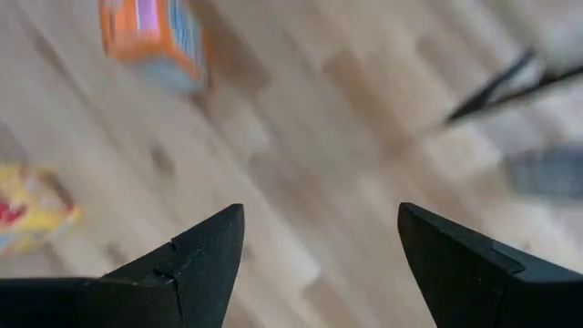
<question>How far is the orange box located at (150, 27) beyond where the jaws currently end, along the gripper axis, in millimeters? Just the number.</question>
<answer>123</answer>
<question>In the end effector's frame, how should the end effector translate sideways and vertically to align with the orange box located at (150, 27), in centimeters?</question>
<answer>left: 11.1; up: 7.3</answer>
